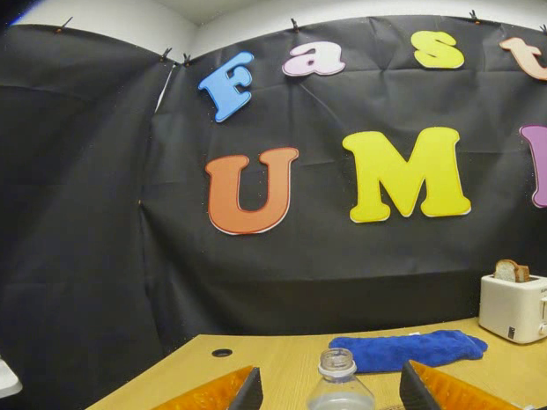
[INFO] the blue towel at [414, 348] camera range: 16.6in
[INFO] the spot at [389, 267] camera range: 24.9in
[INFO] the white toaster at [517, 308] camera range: 14.7in
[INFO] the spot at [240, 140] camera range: 33.0in
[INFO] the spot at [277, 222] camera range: 28.9in
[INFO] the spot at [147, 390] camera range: 14.6in
